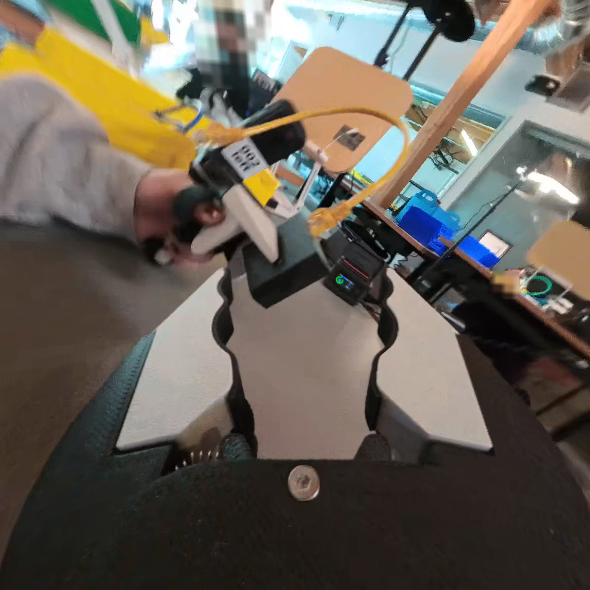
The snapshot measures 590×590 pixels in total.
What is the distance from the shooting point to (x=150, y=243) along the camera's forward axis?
25.9 cm

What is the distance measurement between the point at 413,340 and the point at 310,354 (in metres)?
0.233

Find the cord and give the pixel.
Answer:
(406, 141)

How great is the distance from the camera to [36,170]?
0.694 feet

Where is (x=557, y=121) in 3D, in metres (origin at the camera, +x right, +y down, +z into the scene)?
(2.924, -1.930, 2.895)

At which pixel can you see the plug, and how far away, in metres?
(324, 221), 0.177 metres

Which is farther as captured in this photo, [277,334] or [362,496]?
[277,334]

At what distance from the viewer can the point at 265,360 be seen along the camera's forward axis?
10.45 inches

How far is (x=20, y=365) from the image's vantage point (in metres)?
0.158

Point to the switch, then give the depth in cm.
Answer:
(284, 274), 17.0 cm

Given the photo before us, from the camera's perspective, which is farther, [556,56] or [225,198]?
[556,56]

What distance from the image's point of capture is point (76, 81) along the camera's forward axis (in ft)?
0.831

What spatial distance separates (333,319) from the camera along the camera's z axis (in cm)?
41.0

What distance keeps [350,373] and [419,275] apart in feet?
6.286

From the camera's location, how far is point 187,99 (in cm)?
73.7

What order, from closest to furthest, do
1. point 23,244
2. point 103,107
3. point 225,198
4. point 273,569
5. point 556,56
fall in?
point 273,569 → point 225,198 → point 23,244 → point 103,107 → point 556,56

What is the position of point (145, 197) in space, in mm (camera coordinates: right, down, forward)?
(-124, -81, 234)

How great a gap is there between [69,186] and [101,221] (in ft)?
0.104

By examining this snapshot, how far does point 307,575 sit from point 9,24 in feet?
2.528

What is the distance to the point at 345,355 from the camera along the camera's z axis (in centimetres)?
35.2
